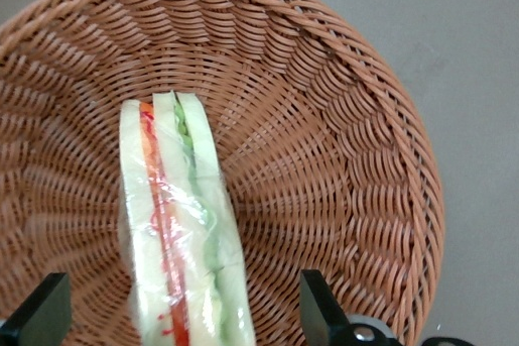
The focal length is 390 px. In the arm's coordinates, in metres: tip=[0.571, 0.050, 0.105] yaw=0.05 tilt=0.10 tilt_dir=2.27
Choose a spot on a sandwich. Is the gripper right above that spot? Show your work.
Sandwich: at (177, 238)
Spot straight below the gripper: (183, 255)
Offset right in the picture ~ -0.004 m
Offset up in the picture ~ 0.005 m
Picture right, in the arm's axes = (cos(yaw), sin(yaw)) = (cos(0.05), sin(0.05)) = (0.999, 0.050)
Picture up, in the arm's axes = (-sin(yaw), cos(yaw)) = (-0.050, 0.999)
Move = offset right * picture right + offset up * picture up = -0.004 * (0.999, 0.050) + 0.005 * (-0.050, 0.999) = (-0.004, 0.005) m
Target = tip + move = (0.571, 0.050) + (-0.004, 0.005) = (0.567, 0.055) m
Length of the move = sqrt((-0.004)**2 + 0.005**2) = 0.006 m
Lined up (within 0.02 m)? 0.006 < 0.02, so yes
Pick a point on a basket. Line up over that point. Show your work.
Basket: at (341, 149)
Spot straight below the gripper: (183, 255)
Offset right in the picture ~ 0.090 m
Offset up in the picture ~ 0.034 m
Picture right, in the arm's axes = (cos(yaw), sin(yaw)) = (cos(0.05), sin(0.05)) = (0.999, 0.050)
Picture up, in the arm's axes = (-sin(yaw), cos(yaw)) = (-0.050, 0.999)
Move = offset right * picture right + offset up * picture up = 0.090 * (0.999, 0.050) + 0.034 * (-0.050, 0.999) = (0.088, 0.038) m
Target = tip + move = (0.571, 0.050) + (0.088, 0.038) = (0.659, 0.088) m
Length of the move = sqrt(0.088**2 + 0.038**2) = 0.096 m
Already lined up (within 0.02 m)? 0.096 >= 0.02, so no
